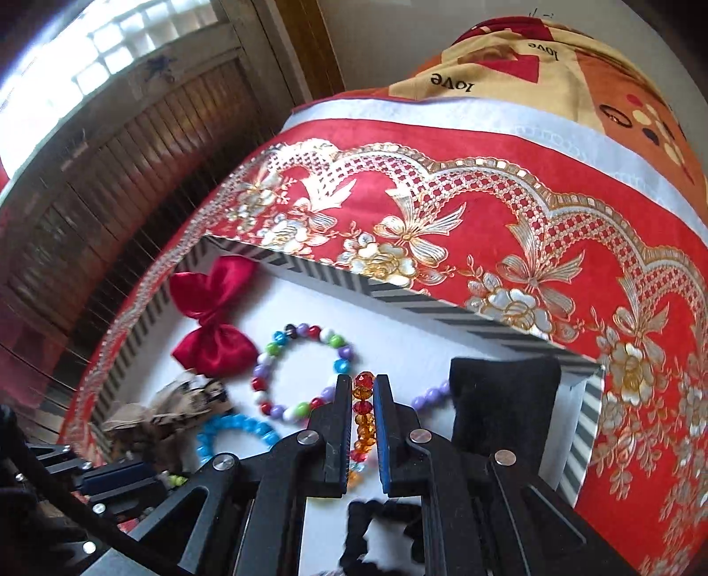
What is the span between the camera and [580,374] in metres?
0.112

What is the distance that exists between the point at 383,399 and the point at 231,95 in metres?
0.609

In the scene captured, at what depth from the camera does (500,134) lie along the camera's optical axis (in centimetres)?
18.9

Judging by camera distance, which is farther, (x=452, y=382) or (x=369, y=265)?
(x=369, y=265)

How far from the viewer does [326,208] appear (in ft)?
0.844

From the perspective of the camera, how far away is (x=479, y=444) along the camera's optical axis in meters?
0.104

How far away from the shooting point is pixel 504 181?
0.605ft

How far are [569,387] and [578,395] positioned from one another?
0.013m

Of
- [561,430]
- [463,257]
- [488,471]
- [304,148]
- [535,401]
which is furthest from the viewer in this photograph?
[304,148]

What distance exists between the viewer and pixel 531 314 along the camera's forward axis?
0.523 feet

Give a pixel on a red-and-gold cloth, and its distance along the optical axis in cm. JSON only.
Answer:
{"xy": [487, 151], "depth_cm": 19.5}

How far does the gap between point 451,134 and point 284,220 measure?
0.636 feet

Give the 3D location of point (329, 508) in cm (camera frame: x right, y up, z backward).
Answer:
(-1.5, -10.9, -12.5)

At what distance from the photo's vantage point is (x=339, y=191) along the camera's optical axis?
25.0 cm

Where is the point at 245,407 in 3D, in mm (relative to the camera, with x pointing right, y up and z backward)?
(-75, -64, -168)

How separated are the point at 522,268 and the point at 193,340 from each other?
255 millimetres

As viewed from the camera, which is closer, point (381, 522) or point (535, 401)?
point (535, 401)

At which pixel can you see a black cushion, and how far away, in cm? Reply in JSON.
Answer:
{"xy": [505, 408], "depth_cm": 9.9}

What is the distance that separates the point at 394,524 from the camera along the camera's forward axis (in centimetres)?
11.4
